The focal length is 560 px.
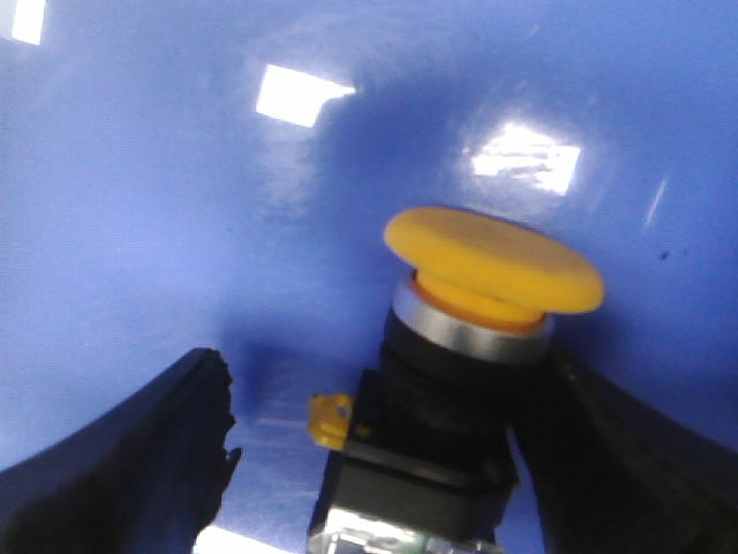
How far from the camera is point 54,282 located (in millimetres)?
131

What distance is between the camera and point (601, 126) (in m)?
0.112

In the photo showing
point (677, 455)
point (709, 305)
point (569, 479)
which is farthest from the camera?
point (709, 305)

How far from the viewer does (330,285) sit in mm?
125

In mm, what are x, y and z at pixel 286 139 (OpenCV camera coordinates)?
(-18, -24, 120)

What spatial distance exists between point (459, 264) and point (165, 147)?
0.069 metres

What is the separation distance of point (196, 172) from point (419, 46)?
0.054 meters

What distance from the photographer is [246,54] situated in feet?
0.386

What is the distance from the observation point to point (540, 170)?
0.115 m

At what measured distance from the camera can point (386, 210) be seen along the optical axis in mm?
120

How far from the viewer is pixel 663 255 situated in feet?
0.381

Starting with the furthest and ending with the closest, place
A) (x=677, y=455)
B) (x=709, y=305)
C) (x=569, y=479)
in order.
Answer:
(x=709, y=305)
(x=569, y=479)
(x=677, y=455)

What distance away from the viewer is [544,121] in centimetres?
11.3

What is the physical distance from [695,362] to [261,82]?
10.8 centimetres

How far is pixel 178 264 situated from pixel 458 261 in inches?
2.56

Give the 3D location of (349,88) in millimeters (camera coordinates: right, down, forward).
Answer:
(-4, -33, 116)

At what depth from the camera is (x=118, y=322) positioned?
0.433ft

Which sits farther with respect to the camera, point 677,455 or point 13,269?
point 13,269

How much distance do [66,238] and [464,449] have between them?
98 millimetres

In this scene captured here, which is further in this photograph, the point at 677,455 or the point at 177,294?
the point at 177,294

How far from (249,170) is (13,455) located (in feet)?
0.312

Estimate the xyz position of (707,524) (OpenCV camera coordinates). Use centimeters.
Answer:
(3.8, 3.1, 6.4)
